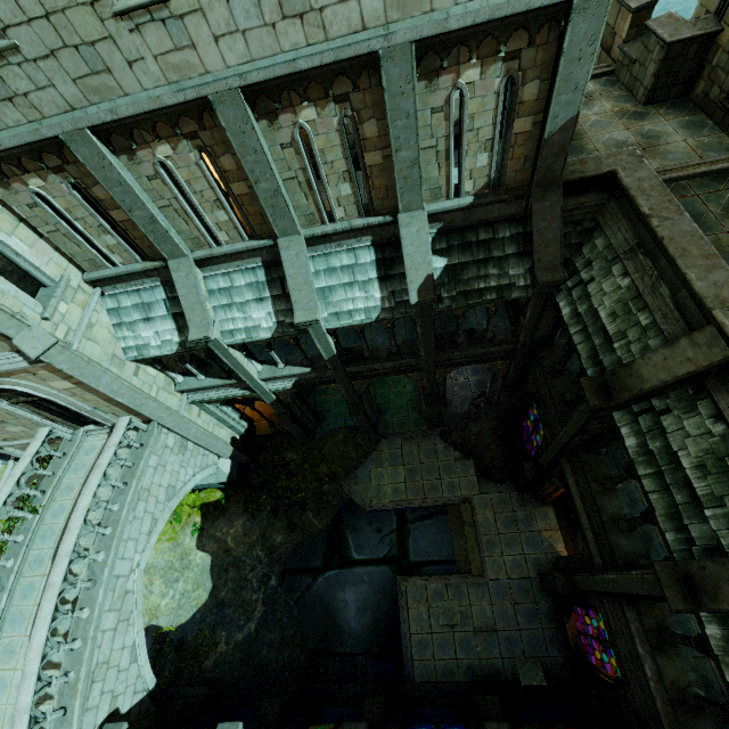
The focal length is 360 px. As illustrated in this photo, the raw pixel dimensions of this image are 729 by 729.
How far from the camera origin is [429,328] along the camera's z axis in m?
11.1

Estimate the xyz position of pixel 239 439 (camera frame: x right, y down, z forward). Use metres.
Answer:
(-6.26, 3.74, 18.28)

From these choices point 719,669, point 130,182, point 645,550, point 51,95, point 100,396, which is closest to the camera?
point 719,669

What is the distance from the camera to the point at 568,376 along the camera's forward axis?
1112 centimetres

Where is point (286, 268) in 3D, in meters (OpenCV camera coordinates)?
(-2.10, -2.59, 9.80)

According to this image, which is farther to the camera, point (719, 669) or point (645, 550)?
point (645, 550)

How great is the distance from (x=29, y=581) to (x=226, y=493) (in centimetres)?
751

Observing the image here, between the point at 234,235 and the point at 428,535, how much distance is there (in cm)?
1384

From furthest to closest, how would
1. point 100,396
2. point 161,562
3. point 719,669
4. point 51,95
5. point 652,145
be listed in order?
point 161,562 > point 100,396 > point 652,145 > point 51,95 > point 719,669

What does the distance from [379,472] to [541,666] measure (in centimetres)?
890

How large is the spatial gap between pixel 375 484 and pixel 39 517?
12.1m

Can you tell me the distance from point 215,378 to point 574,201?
12.7 meters

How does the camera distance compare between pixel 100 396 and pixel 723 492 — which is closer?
pixel 723 492

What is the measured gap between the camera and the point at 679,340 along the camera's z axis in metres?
6.66

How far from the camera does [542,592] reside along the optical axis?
45.0ft

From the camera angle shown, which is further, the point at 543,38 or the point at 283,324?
the point at 283,324

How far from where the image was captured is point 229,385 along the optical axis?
14023 millimetres

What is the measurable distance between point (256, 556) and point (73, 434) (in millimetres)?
8974

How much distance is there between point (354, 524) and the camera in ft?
54.1

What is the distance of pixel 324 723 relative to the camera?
12.2 m

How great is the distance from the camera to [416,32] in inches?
240

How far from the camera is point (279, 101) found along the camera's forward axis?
7055 millimetres

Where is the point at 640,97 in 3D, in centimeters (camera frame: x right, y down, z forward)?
(793, -767, 1046)
